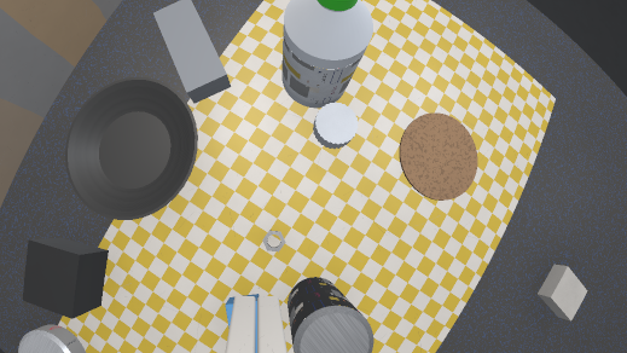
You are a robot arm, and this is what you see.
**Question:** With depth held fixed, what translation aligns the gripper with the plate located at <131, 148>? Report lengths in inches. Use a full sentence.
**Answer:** Lining up the fingers on the plate located at <131, 148> means moving them 5.2 inches to the left and 3.1 inches up.

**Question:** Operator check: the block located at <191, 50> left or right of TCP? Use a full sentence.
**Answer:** With respect to the fingers, the block located at <191, 50> is located on the left.

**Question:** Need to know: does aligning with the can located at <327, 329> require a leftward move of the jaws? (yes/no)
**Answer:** no

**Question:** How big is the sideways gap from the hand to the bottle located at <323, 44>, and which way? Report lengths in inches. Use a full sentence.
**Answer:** The left/right gap between the gripper fingers and the bottle located at <323, 44> measures 1.8 inches to the right.

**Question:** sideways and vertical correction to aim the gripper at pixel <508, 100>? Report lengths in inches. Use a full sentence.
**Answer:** The end effector points straight at pixel <508, 100> after shifting 11.6 inches to the right and 5.6 inches up.

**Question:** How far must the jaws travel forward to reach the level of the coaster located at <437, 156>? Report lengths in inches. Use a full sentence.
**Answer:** The coaster located at <437, 156> lies ahead of the gripper tips, along the gripper axis, by 8.4 inches.

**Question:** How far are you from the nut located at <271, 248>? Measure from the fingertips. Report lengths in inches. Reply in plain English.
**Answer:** Distance from the fingertips to the nut located at <271, 248>: 7.9 inches.

